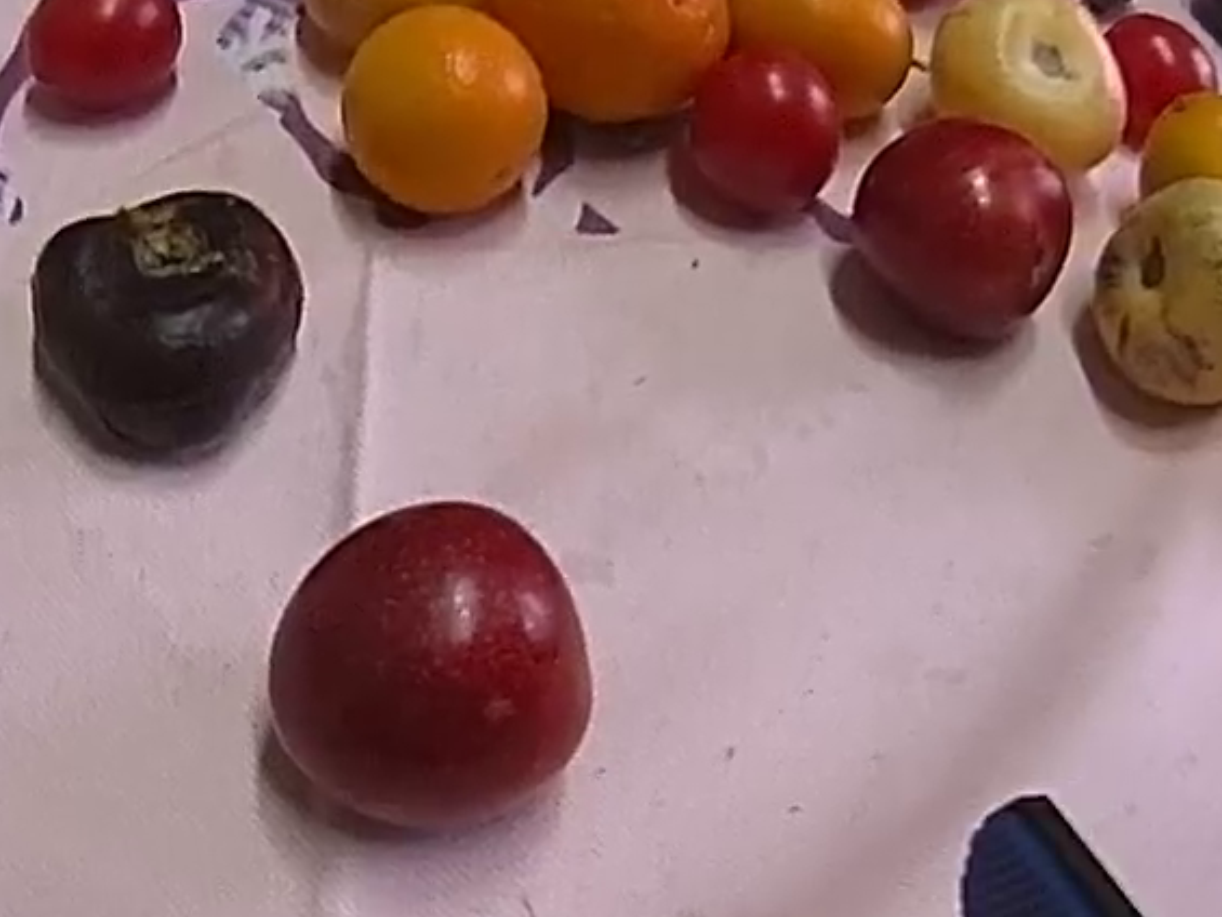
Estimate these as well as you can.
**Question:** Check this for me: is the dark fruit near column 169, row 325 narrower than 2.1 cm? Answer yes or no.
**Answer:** no

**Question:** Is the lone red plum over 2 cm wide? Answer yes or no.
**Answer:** yes

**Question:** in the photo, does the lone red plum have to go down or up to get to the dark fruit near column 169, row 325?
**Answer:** up

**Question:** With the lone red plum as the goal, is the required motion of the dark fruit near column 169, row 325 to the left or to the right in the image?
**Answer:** right

